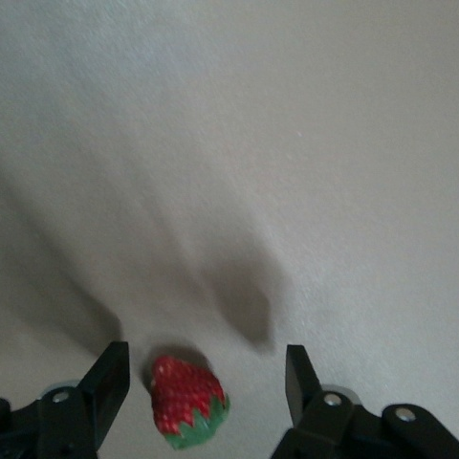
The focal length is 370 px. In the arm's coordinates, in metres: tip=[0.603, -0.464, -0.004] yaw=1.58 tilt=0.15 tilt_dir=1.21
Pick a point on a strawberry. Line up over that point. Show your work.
Strawberry: at (190, 402)
Where the gripper would land: (207, 373)
Error right in the image ≈ -0.008 m
Error up in the image ≈ -0.001 m
Image right, in the arm's axes = (cos(yaw), sin(yaw)) = (cos(1.58), sin(1.58)) = (-0.009, 1.000)
Image up, in the arm's axes = (-sin(yaw), cos(yaw)) = (-1.000, -0.009)
Move = error right × image right + error up × image up = -0.008 × (-0.009, 1.000) + (-0.001) × (-1.000, -0.009) = (0.001, -0.008) m
New position = tip + move = (0.603, -0.464) + (0.001, -0.008) = (0.604, -0.472) m
Length of the move = √(0.001² + (-0.008)²) = 0.008 m
Already lined up (within 0.02 m)? 0.008 < 0.02, so yes
